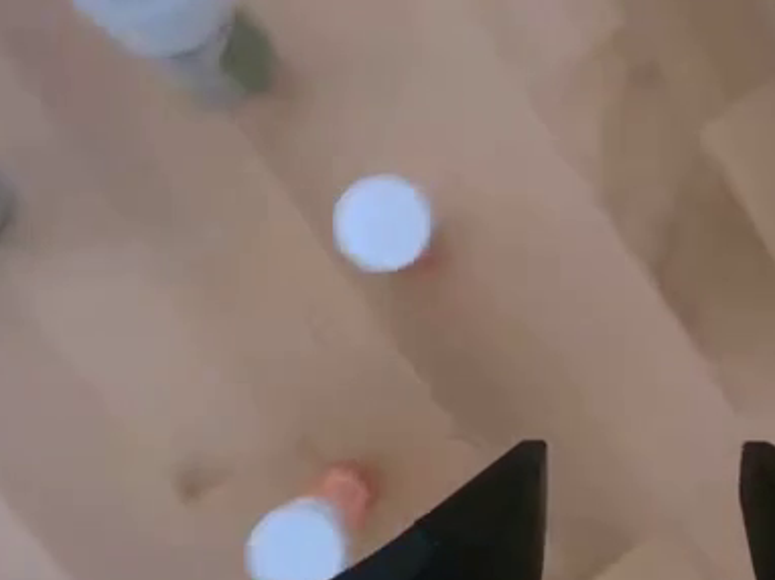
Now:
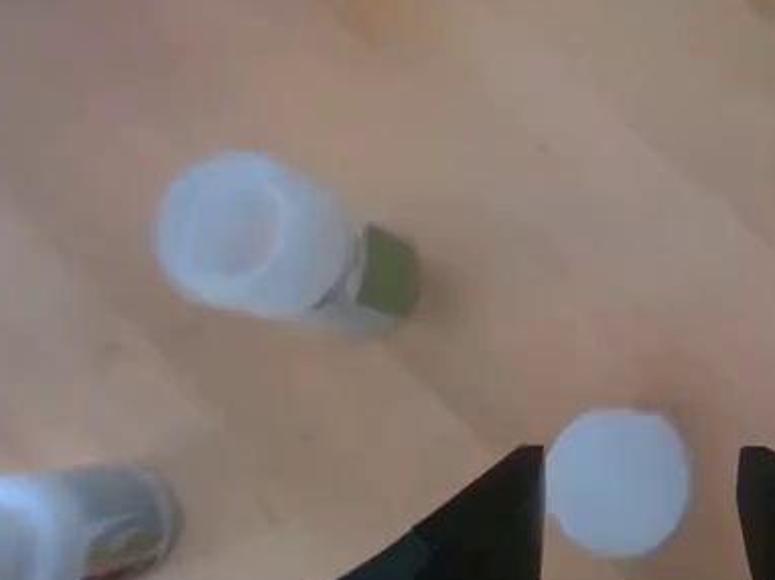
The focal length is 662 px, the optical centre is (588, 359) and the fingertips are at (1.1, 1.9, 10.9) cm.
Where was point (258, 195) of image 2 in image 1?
out of view
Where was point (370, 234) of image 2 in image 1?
[237, 16]
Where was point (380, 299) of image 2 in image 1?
[237, 70]
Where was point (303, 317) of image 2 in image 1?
[166, 61]
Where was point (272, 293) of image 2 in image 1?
[148, 31]
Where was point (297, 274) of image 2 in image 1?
[179, 23]
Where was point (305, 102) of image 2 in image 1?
out of view
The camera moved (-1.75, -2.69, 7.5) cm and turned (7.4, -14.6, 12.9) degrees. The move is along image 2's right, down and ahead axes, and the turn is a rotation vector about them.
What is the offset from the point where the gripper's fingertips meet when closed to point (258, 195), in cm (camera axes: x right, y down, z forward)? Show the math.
In image 1: out of view, so can't triangulate
Estimated depth: about 12.6 cm
Right of the camera = (x - centre x) * depth / focal length = (258 - 588) * 12.6 / 662 = -6.3 cm
Down from the camera = (y - centre y) * depth / focal length = (195 - 359) * 12.6 / 662 = -3.1 cm
Offset = (right, down, depth) - fingertips = (-6.3, -3.1, 12.6) - (1.1, 1.9, 10.9) = (-7.4, -5.0, 1.7) cm
Is that point where the fingertips would close? no
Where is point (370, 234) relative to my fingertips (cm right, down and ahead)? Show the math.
In image 1: (237, 16)
Lens distortion: small, but the shift is too small to rely on once the turn is undone
Estimated depth: about 15.3 cm
Right of the camera = (x - centre x) * depth / focal length = (370 - 588) * 15.3 / 662 = -5.0 cm
Down from the camera = (y - centre y) * depth / focal length = (234 - 359) * 15.3 / 662 = -2.9 cm
Offset = (right, down, depth) - fingertips = (-5.0, -2.9, 15.3) - (1.1, 1.9, 10.9) = (-6.1, -4.8, 4.4) cm
Is that point where the fingertips would close? no
